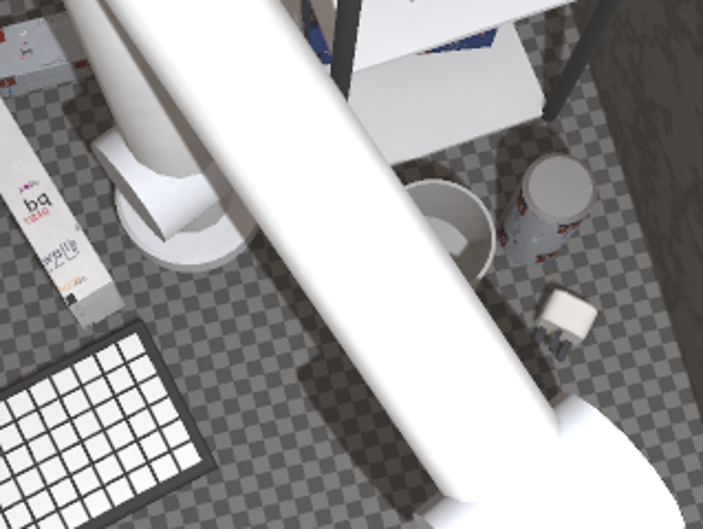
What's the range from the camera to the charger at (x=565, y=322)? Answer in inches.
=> 44.3
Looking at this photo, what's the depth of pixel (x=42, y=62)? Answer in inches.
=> 45.5
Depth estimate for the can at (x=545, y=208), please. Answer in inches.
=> 41.3
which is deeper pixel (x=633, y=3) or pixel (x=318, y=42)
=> pixel (x=633, y=3)
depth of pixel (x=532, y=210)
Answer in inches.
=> 41.4
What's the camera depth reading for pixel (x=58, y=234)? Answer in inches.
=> 42.0
